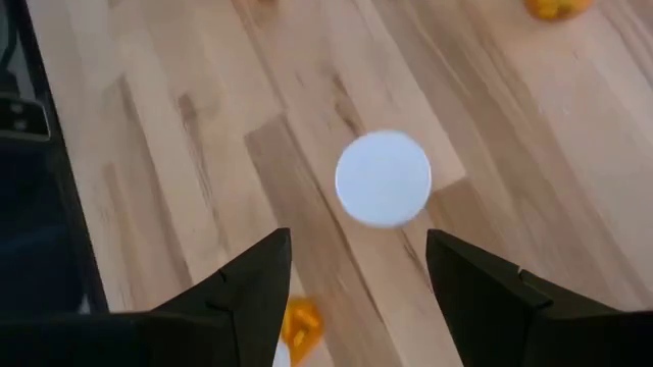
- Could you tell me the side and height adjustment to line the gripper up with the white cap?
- right: 1.3 centimetres; up: 0.6 centimetres
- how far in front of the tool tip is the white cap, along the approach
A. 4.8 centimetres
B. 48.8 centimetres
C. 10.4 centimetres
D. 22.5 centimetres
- A.
